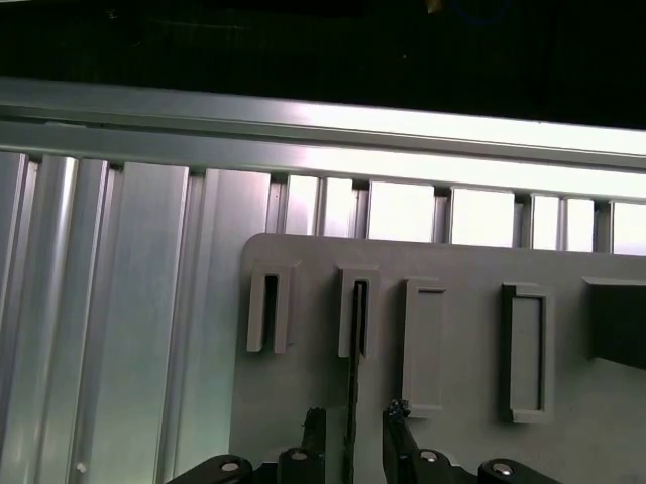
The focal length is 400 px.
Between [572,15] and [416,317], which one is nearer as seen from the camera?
[416,317]

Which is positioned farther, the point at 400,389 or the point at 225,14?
the point at 225,14

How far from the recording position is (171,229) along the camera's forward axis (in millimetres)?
188

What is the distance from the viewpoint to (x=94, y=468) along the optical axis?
0.181m

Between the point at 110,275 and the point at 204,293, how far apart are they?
0.045 metres

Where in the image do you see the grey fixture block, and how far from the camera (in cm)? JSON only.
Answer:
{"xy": [294, 394], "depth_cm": 18.0}

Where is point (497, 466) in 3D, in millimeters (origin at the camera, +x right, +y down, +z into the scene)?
(46, 58, 104)

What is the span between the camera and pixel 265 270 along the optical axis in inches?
6.38

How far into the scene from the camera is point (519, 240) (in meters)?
0.195

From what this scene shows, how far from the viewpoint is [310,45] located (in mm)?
1003

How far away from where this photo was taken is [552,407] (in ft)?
0.558

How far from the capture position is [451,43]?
101.5cm

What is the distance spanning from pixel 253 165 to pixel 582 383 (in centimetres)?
18.4

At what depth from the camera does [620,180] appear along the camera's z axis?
0.196 metres

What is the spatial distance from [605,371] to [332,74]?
95.6cm

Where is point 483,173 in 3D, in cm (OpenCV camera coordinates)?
(7.9, -3.6, 19.5)

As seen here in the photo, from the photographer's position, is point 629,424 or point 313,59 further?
point 313,59

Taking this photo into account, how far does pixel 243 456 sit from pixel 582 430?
0.155m
